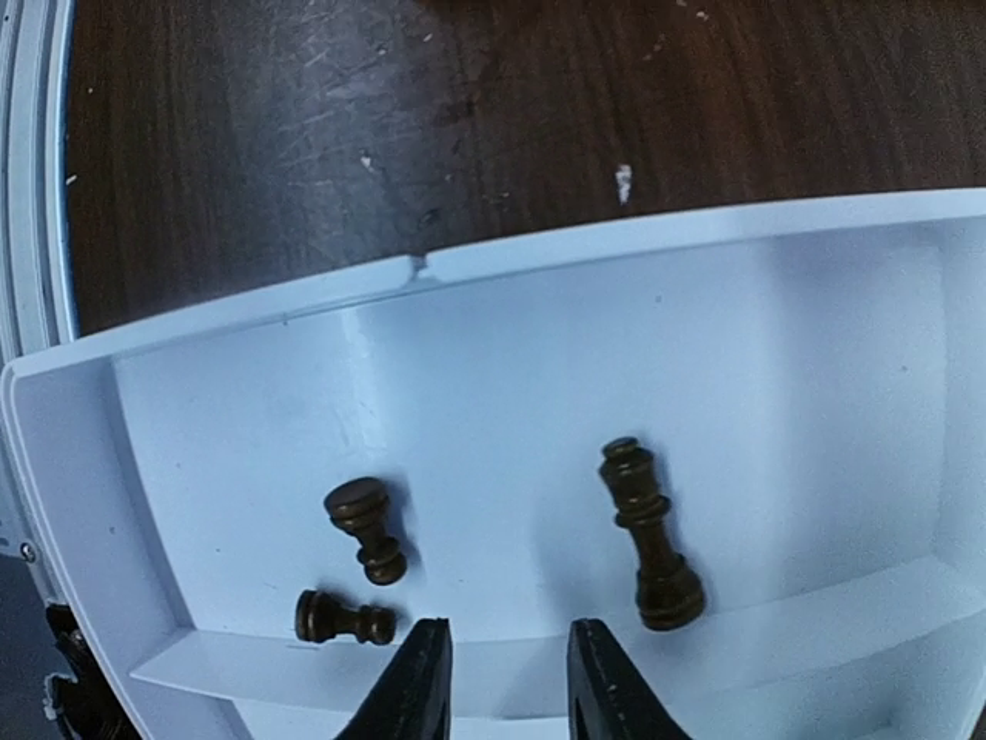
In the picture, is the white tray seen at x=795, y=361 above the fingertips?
Yes
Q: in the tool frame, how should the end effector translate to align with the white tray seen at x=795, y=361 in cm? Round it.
Right: 7cm and up: 4cm
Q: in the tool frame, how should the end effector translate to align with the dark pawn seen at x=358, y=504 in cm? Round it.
Left: 4cm and up: 1cm
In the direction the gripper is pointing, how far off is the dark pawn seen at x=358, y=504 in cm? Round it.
4cm
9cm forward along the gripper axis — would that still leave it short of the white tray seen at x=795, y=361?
No
